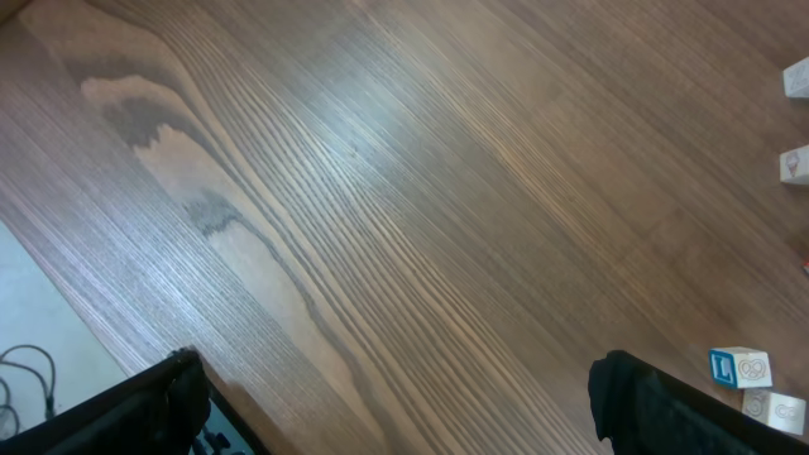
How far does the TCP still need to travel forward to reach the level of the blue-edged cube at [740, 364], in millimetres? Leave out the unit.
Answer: 199
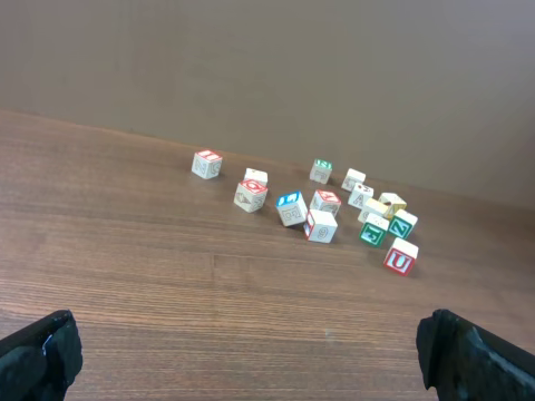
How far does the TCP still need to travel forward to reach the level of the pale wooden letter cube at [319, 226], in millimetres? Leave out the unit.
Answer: 316
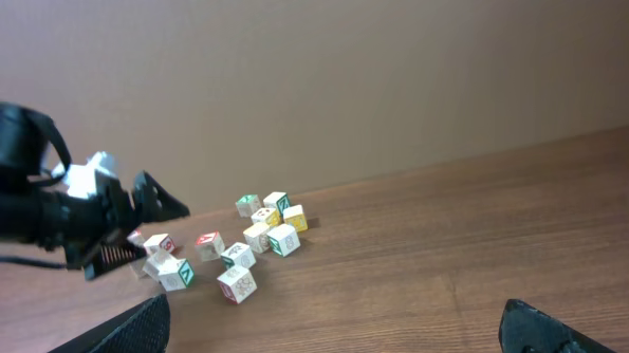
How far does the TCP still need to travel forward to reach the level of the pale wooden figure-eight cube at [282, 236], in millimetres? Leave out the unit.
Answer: 321
